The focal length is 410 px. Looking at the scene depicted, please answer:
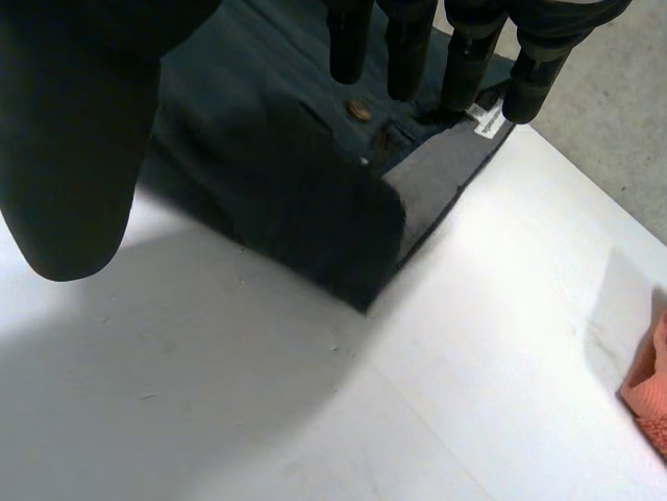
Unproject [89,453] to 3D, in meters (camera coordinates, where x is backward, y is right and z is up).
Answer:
(-0.093, -0.055, -0.047)

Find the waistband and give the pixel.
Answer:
(438, 177)

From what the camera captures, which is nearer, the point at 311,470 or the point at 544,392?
the point at 311,470

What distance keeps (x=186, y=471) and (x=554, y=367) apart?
7.41 inches

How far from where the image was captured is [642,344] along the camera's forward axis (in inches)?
11.20

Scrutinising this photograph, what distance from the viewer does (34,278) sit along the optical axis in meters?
0.111

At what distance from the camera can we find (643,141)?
0.515 meters

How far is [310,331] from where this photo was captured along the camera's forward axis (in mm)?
147

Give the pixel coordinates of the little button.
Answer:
[360,110]

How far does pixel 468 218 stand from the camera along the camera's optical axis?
271mm

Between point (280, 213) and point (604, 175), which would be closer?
point (280, 213)

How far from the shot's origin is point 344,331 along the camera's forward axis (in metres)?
0.155

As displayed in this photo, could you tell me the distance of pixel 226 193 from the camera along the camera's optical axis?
0.168m

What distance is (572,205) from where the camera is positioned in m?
0.421

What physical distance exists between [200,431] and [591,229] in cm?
41.8

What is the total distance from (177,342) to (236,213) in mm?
61

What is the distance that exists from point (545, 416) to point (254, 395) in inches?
5.43

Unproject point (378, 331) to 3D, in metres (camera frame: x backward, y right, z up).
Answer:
(-0.165, 0.020, -0.034)

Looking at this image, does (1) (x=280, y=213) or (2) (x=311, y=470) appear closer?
(2) (x=311, y=470)
